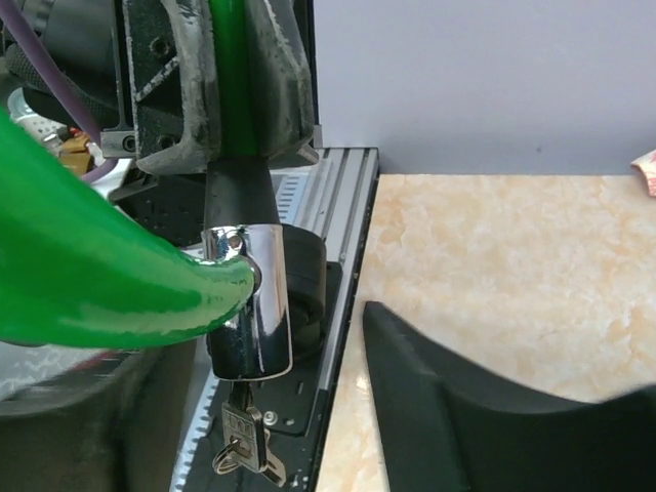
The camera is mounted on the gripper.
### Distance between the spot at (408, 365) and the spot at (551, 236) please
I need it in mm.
474

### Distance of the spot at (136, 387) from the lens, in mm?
82

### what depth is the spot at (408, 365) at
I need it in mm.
94

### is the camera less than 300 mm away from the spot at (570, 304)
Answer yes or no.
no

